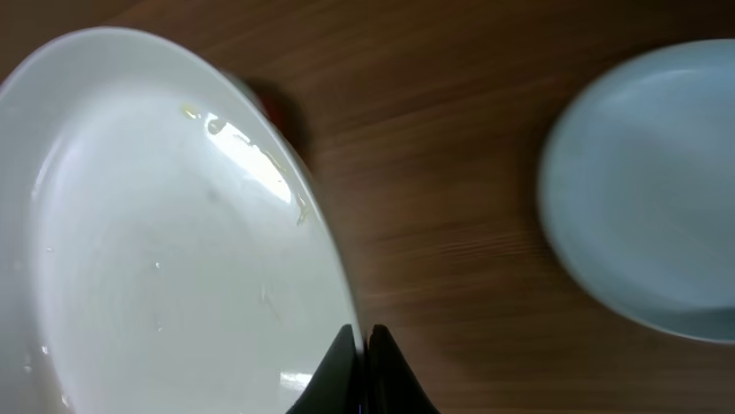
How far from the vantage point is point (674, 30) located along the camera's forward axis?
0.252m

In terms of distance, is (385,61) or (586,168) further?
(385,61)

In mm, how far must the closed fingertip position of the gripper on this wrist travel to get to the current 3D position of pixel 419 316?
208

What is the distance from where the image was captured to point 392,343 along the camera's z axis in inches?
3.17

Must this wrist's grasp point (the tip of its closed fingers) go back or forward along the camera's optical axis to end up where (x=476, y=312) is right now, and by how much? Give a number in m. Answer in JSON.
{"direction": "forward", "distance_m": 0.183}

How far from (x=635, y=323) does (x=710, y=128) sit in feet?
0.437

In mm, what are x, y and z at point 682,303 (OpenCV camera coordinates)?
(199, 61, 230)

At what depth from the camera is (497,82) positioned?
0.288 meters

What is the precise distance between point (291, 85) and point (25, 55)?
392mm

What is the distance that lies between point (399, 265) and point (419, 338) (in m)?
0.059

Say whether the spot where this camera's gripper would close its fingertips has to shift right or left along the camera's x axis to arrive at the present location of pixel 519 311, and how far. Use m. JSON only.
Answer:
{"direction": "right", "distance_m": 0.113}

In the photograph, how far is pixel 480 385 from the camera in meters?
0.272

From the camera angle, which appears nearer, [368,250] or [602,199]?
[602,199]

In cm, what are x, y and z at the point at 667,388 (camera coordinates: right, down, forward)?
(19.4, 11.6, 23.6)

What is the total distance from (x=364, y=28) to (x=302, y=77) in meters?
0.071

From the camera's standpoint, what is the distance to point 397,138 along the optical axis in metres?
0.310

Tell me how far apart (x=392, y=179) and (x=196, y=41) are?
0.865 feet

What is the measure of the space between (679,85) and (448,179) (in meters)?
0.157

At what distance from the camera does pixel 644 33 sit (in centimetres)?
25.8

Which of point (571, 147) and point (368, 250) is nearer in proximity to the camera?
point (571, 147)

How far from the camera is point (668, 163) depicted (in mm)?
239

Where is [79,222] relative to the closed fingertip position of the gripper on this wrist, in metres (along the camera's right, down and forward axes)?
(-0.106, -0.029, 0.043)

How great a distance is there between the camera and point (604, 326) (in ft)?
0.821

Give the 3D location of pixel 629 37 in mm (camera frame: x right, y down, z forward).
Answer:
(188, -119, 261)

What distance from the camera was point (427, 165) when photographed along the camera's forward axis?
0.300 meters
